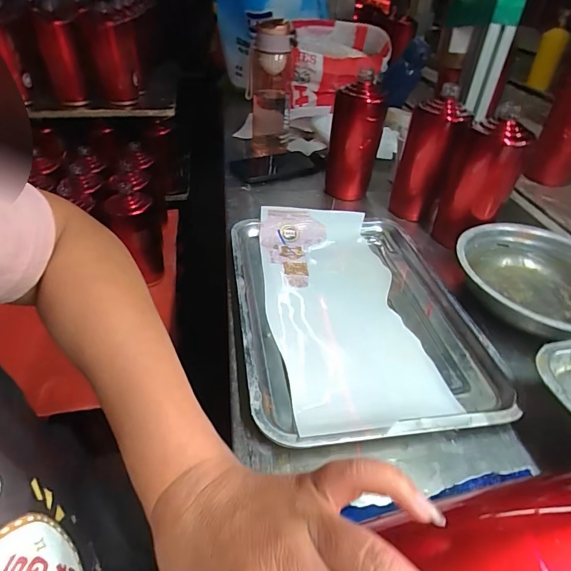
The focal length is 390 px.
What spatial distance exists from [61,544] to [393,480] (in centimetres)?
18.3

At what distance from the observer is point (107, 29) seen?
855mm

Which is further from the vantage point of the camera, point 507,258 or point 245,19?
point 245,19

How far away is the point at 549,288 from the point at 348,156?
0.358 m

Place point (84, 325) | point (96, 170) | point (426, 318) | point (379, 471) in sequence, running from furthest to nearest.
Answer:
point (96, 170) > point (426, 318) > point (84, 325) > point (379, 471)

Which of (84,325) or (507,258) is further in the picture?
(507,258)

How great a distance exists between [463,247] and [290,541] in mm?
431

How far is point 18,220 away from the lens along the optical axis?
24.4 cm

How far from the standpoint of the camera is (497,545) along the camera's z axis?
179mm

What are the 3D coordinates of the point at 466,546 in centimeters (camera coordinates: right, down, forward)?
(8.4, 12.0, 17.8)

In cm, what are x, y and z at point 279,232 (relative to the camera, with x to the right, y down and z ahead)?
(-0.9, -7.5, 55.4)

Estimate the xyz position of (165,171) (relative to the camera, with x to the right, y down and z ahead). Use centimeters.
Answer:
(-31.1, -29.6, 100.4)

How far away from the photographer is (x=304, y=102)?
3.118 feet

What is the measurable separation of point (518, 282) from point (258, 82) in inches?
29.01

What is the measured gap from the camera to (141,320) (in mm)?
260

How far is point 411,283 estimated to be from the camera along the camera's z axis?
50.4cm

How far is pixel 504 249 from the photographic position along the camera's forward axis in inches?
21.48

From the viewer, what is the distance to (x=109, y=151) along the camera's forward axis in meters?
0.950

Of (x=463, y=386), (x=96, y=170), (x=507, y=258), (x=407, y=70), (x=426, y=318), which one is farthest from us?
(x=407, y=70)

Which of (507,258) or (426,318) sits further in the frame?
(507,258)

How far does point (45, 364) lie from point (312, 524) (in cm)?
26.2

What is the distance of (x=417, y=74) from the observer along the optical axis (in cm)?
98.2

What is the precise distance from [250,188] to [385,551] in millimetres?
610
